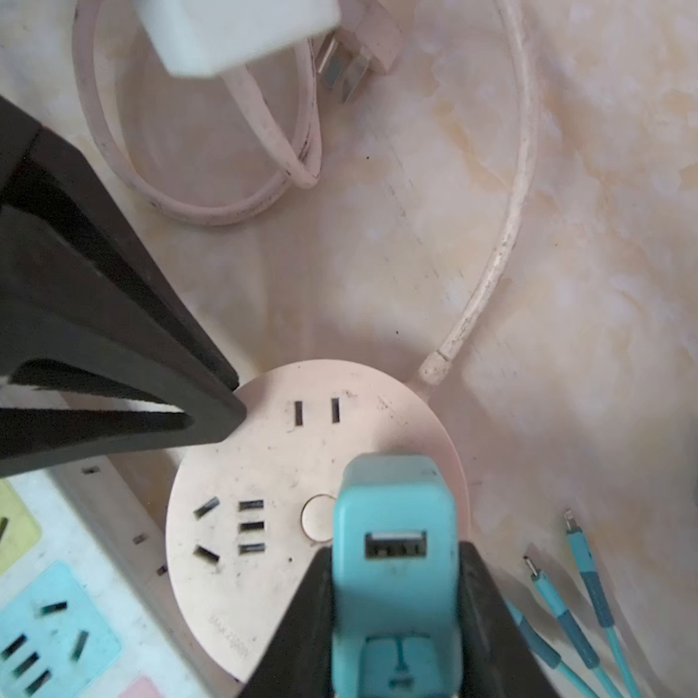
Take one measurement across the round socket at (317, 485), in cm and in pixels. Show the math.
Real size ~ 9.8 cm
Edges: (170, 580), (433, 412)
Size in pixels = sqrt((433 - 170)**2 + (580 - 412)**2) = 312 px
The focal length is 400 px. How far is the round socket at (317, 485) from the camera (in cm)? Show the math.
Depth = focal length * real size / size in pixels = 400 * 9.8 / 312 = 12.6 cm
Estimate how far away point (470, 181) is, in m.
0.186
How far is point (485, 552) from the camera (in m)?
0.162
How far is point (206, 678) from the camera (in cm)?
12.4
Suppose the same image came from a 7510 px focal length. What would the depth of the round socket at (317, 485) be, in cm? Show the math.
Depth = focal length * real size / size in pixels = 7510 * 9.8 / 312 = 235.9 cm
